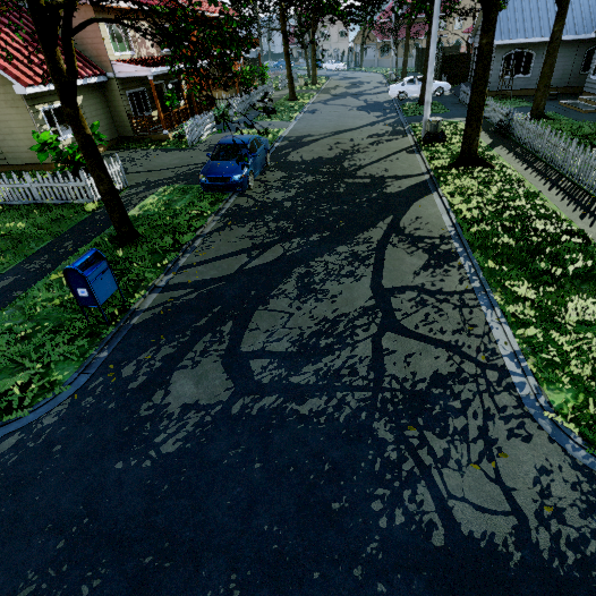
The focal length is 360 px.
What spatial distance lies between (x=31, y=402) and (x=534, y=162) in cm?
1575

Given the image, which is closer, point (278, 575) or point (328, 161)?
point (278, 575)

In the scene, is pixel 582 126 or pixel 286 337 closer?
pixel 286 337

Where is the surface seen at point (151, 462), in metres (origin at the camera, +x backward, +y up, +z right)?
(-4.85, -2.07, -1.84)

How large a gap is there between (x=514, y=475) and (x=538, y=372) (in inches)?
71.9

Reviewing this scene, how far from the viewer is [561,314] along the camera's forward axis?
614 centimetres

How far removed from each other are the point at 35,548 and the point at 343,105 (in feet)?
95.5

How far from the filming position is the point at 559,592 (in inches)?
132

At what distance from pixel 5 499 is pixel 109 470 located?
3.82ft

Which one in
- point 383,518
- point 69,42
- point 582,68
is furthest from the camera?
point 582,68

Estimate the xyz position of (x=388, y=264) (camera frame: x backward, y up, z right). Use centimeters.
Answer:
(-809, 78, 206)

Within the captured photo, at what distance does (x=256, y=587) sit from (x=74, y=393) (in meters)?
4.02

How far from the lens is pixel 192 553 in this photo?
3979 mm

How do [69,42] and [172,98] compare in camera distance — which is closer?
[69,42]

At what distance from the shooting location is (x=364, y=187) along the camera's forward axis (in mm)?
12199

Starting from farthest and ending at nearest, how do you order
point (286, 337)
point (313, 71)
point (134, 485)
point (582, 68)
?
point (313, 71)
point (582, 68)
point (286, 337)
point (134, 485)

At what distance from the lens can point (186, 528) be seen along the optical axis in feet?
13.7

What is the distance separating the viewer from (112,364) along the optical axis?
6.38 m

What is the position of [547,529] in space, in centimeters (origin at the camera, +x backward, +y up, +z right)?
(-374, -237, 258)

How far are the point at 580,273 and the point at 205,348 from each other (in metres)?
7.51

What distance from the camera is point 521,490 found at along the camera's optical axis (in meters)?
4.07

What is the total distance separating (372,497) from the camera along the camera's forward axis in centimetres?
419

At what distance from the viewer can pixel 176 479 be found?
4.63 m
